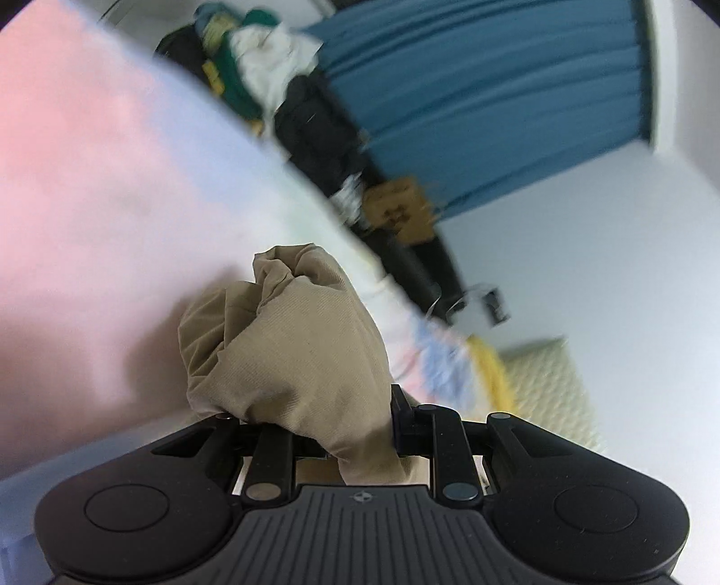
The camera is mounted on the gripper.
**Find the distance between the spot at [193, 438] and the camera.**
Roughly 8.3cm from the viewpoint.

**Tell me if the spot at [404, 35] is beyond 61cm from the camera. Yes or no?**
yes

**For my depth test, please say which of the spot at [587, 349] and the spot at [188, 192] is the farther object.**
The farther one is the spot at [587, 349].

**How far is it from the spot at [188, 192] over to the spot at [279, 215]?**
I'd say 14.4cm.

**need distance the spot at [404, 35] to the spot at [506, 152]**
I get 87.7cm.

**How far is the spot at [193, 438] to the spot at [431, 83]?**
The distance is about 158.2cm.

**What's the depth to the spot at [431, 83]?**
It's 120.8cm away.

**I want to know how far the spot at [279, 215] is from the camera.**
Estimated at 39.5cm.

